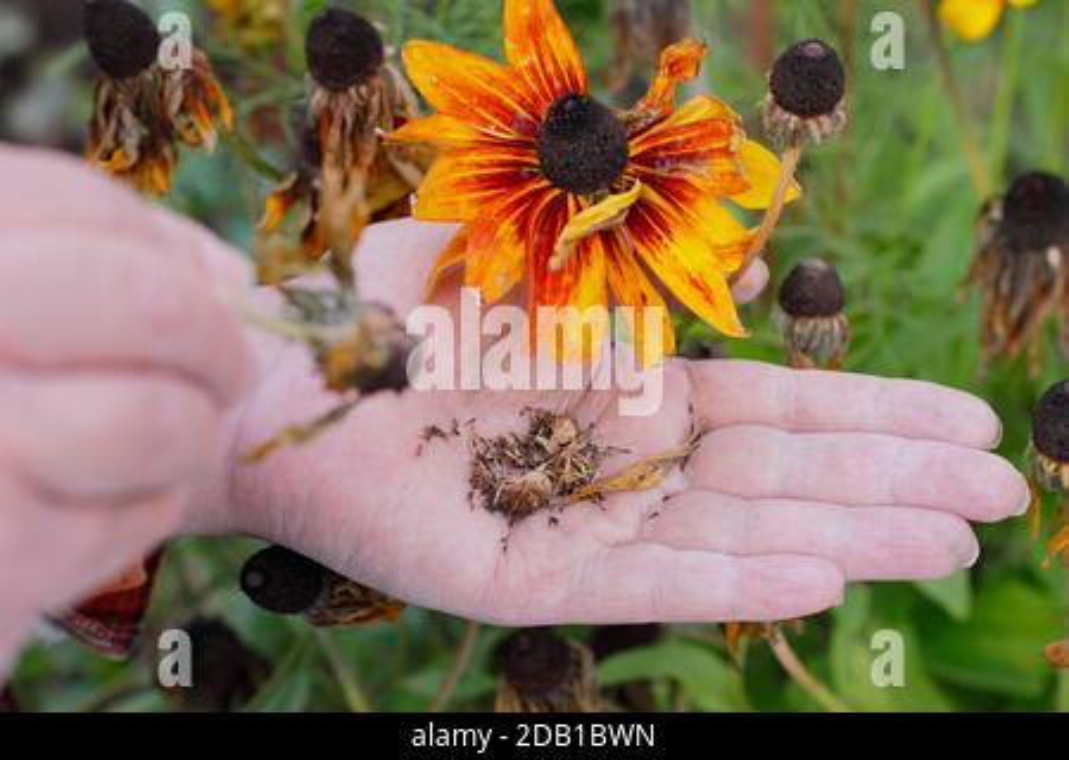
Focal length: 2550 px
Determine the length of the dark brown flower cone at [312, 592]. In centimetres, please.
around 3.7 centimetres
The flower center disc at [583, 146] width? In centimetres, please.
around 1.9 centimetres
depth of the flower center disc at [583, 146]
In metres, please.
around 0.557 metres
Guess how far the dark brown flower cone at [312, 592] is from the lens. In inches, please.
around 23.0 inches
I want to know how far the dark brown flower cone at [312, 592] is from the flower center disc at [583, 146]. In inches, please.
around 4.7 inches
